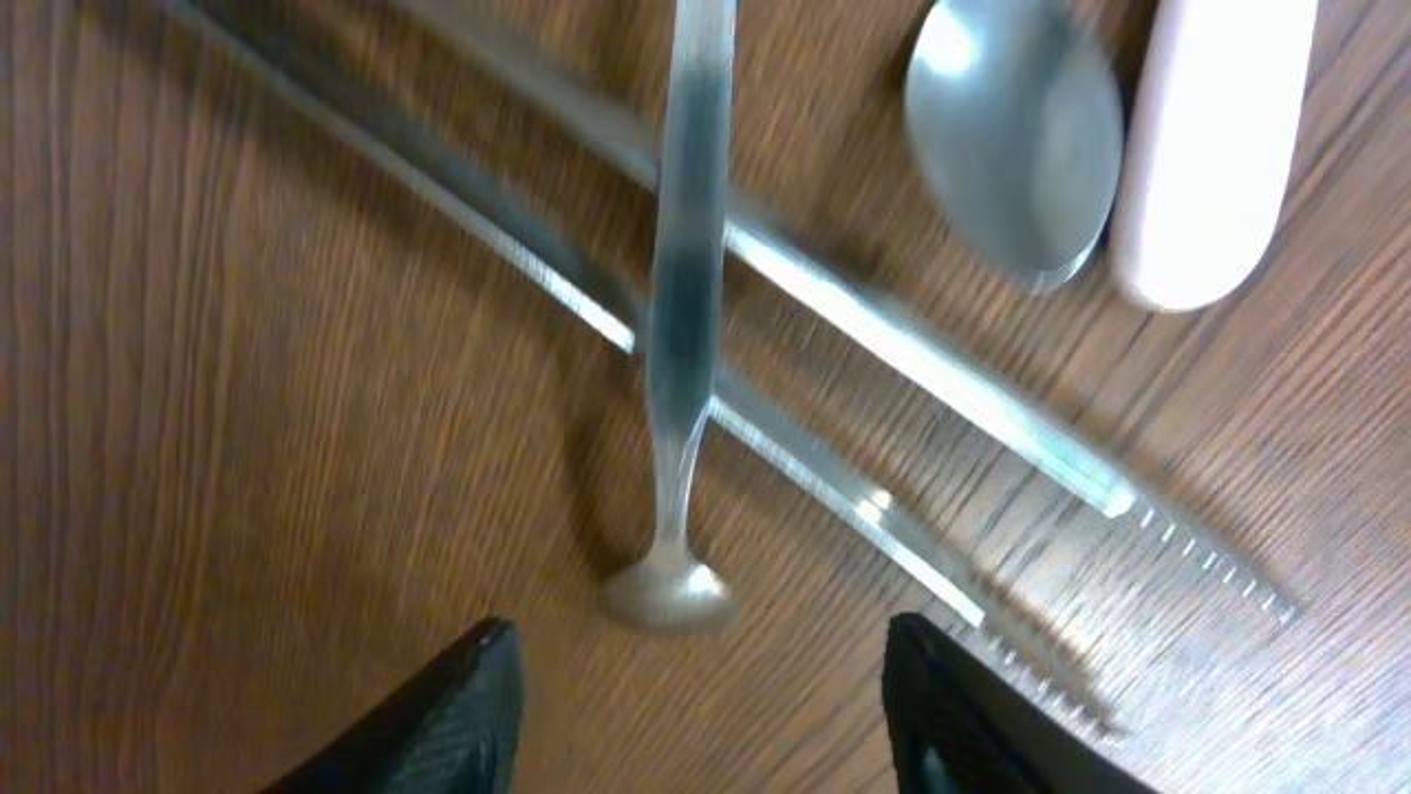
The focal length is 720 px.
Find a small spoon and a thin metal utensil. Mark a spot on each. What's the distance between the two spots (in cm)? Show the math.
Small spoon: at (1010, 87), depth ≈ 10.4 cm
Thin metal utensil: at (669, 594), depth ≈ 15.5 cm
Gap across the image ≈ 10.2 cm
Depth gap = 15.5 − 10.4 = 5.1 cm
Distance = √(gap across the image² + depth gap²) = √(10.2² + 5.1²) = 11.4 cm
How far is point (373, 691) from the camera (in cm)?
17.8
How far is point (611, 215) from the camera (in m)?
0.120
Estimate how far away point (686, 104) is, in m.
0.106
